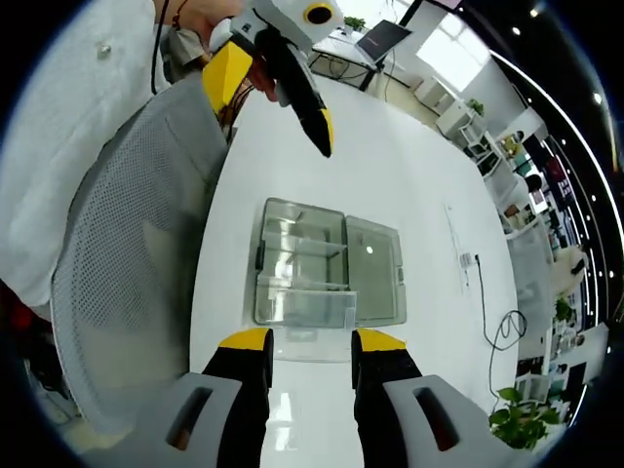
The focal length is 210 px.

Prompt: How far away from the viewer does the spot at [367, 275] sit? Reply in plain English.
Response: I'd estimate 30.4 centimetres.

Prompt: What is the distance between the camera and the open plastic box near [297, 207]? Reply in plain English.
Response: The camera is 28.6 centimetres from the open plastic box near [297, 207].

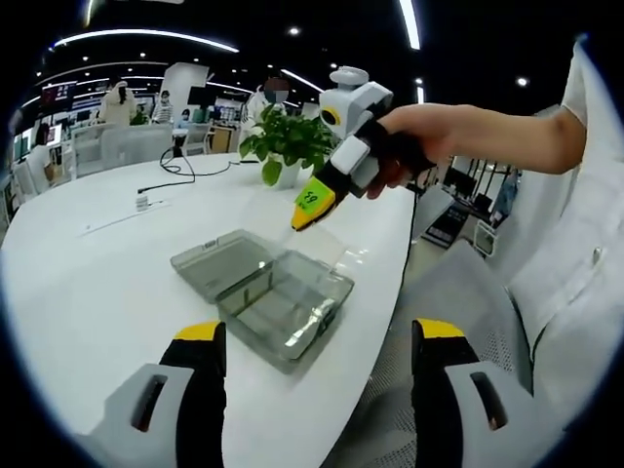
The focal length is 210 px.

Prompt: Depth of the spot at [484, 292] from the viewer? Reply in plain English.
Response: I'd say 20.1 centimetres.

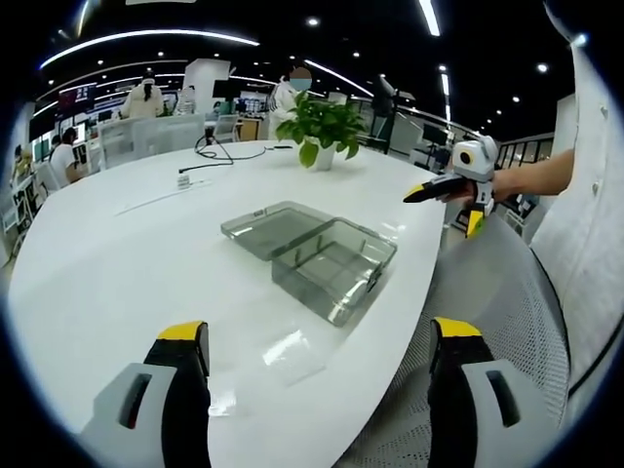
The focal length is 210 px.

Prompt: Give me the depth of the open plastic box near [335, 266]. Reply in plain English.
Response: Somewhere near 31.6 centimetres.

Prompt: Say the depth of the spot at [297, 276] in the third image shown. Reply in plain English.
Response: 22.3 centimetres.

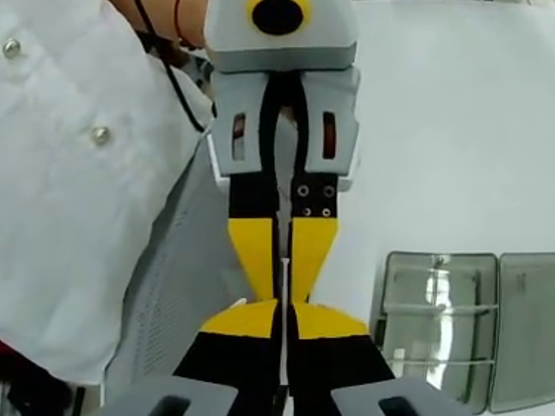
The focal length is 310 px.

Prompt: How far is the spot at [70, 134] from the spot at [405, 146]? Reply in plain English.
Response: Around 39.0 centimetres, point to point.

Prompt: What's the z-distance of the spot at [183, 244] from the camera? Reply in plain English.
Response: 28.8 centimetres from the camera.

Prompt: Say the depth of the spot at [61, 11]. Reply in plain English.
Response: Looks like 14.4 centimetres.

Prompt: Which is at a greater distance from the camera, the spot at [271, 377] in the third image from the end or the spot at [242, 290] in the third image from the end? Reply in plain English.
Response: The spot at [242, 290] in the third image from the end is the more distant one.

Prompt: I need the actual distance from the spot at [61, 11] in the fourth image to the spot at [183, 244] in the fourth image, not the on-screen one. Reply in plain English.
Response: Close to 22.8 centimetres.

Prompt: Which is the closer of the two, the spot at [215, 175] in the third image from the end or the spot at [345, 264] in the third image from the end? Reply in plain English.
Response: The spot at [345, 264] in the third image from the end, I think.

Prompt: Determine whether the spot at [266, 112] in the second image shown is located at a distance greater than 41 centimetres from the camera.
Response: yes

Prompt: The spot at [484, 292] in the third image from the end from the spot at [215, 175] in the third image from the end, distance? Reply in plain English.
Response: Just about 88.6 centimetres.

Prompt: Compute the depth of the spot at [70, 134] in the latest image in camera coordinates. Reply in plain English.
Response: It's about 15.8 centimetres away.

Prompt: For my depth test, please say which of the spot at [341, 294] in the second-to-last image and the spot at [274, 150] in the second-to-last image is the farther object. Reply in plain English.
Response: The spot at [274, 150] in the second-to-last image is the farther one.

